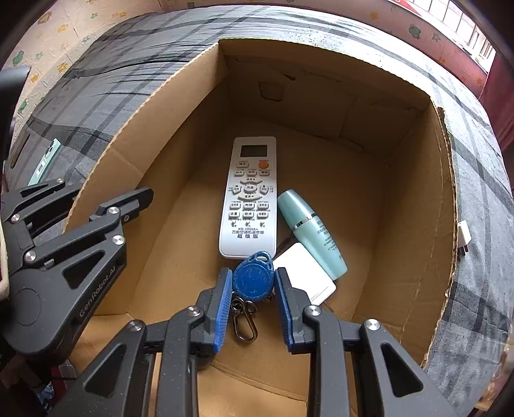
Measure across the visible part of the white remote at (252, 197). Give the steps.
True size ≈ 4.6 cm
Endpoints: (224, 197), (276, 197)
Size in pixels = 276 - 224 = 52 px
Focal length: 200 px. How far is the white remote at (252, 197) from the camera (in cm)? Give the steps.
Depth = focal length * true size / size in pixels = 200 * 4.6 / 52 = 17.7 cm
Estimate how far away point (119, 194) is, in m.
0.12
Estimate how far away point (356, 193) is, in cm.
18.9
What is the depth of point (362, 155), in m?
0.20
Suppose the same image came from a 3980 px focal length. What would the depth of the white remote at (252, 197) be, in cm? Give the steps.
Depth = focal length * true size / size in pixels = 3980 * 4.6 / 52 = 352.1 cm
